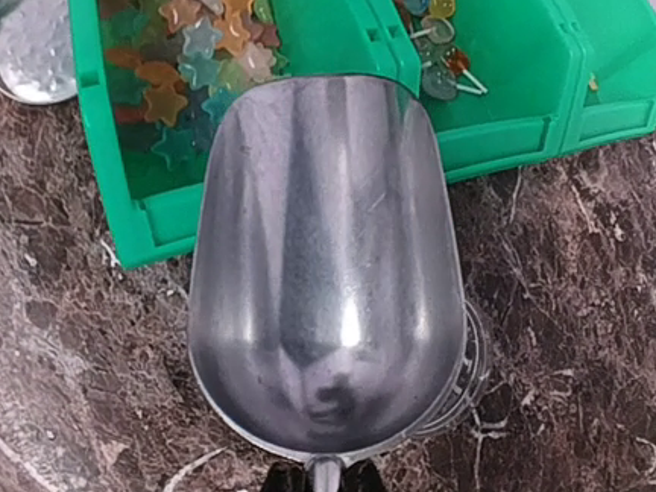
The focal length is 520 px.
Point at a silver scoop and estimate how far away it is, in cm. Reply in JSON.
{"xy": [328, 313], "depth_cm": 9.7}
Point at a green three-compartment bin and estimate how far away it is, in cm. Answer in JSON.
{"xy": [555, 14], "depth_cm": 24.8}
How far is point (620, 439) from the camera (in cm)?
38.0
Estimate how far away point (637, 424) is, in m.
0.389
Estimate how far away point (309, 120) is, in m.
0.116
